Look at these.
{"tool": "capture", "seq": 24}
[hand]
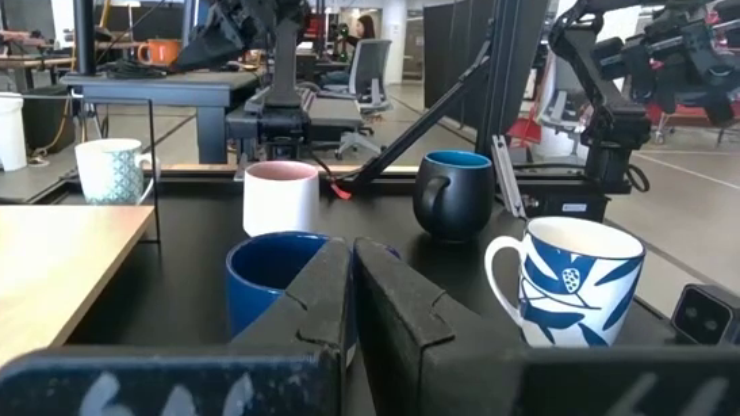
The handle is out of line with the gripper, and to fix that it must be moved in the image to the left.
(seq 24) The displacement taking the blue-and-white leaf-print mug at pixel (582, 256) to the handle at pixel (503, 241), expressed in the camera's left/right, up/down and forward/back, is 2.8 cm to the left, 0.2 cm up and 6.5 cm forward.
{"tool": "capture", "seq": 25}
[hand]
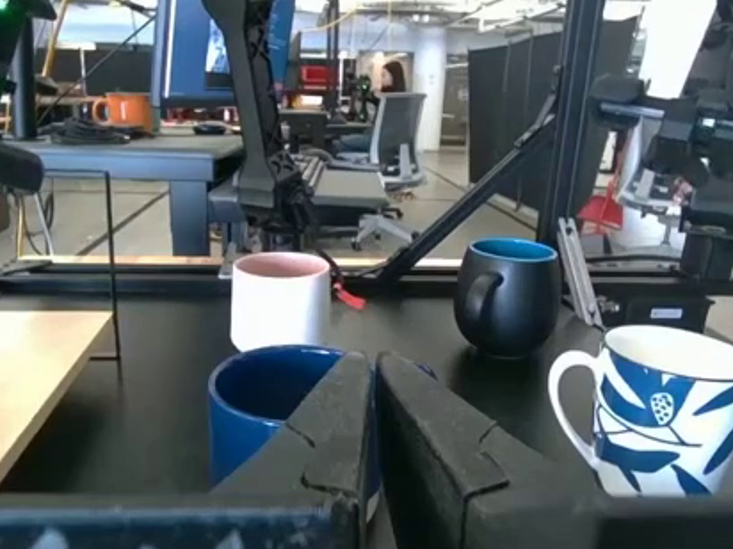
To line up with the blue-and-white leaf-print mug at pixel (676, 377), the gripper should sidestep right.
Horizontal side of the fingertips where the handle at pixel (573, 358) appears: right
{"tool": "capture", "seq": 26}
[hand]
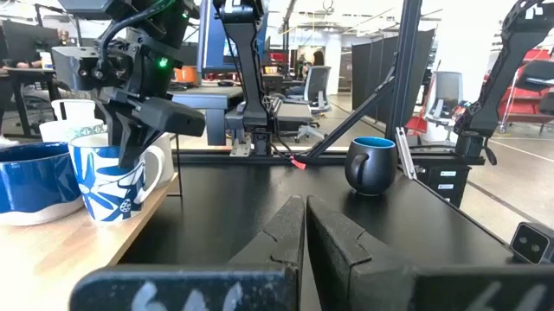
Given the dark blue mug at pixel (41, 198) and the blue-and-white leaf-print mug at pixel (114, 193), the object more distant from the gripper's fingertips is the dark blue mug.
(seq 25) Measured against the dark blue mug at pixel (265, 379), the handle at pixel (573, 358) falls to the right in the image.
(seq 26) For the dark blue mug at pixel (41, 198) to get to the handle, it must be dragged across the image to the right.
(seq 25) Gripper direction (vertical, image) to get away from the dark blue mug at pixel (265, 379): up.
